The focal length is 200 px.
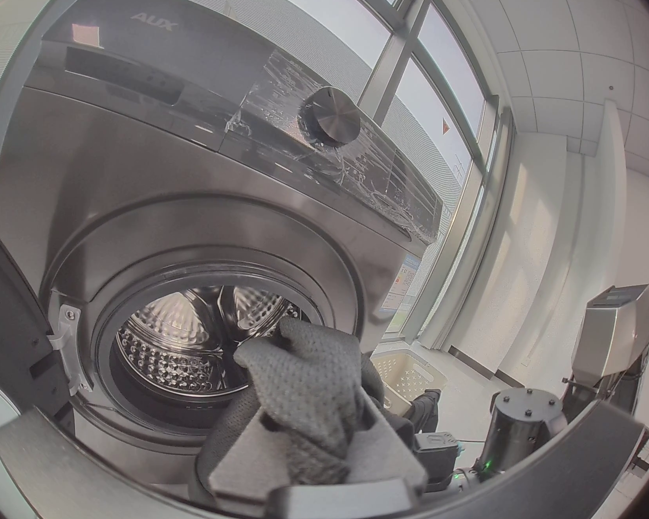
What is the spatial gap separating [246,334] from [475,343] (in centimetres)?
230.3

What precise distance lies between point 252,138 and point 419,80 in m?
1.50

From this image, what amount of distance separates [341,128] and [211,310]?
19.60 inches

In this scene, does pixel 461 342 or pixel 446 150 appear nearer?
pixel 446 150

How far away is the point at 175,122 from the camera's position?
110mm

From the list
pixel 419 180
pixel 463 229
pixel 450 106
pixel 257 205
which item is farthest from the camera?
pixel 463 229

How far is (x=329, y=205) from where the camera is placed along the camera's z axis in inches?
8.35

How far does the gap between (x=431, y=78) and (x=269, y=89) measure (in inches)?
61.86

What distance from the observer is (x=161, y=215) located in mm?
136

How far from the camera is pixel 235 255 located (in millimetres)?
190

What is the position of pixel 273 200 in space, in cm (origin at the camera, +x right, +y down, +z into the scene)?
(-4.7, -5.5, 17.9)

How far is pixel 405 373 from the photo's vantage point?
2.787 ft

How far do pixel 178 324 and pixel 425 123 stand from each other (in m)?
1.68

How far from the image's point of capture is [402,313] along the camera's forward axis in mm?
1883

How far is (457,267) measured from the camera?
1.82 meters

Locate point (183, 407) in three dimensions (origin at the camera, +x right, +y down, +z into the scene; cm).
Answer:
(-24.2, 26.7, 26.6)

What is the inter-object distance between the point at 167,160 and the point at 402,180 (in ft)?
0.90

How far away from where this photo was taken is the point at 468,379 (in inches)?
60.15

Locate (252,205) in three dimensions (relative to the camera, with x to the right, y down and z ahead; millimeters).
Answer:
(-66, -50, 177)

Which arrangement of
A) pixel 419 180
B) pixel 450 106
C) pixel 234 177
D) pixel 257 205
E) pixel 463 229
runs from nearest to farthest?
pixel 234 177 < pixel 257 205 < pixel 419 180 < pixel 450 106 < pixel 463 229

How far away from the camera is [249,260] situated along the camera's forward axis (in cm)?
19.9

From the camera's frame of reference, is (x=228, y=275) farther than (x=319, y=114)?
Yes
